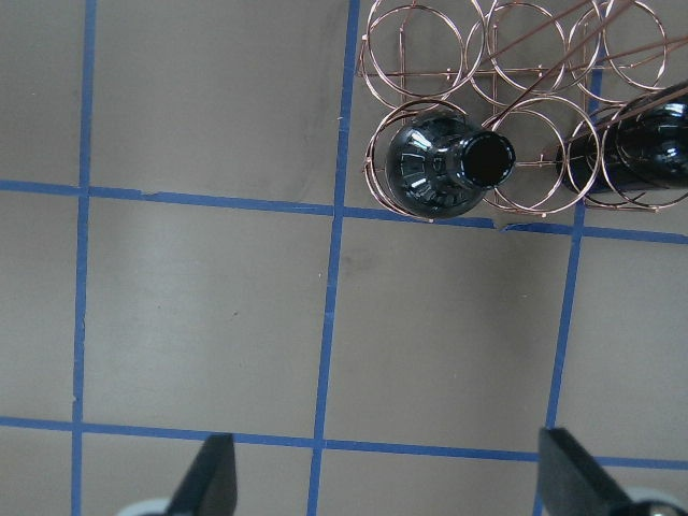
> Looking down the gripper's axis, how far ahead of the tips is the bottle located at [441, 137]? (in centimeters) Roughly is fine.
15
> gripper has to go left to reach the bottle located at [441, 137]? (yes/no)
No.
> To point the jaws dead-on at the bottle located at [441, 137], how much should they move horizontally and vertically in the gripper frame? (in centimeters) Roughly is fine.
right 5 / up 12
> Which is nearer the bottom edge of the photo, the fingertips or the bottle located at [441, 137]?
The fingertips.
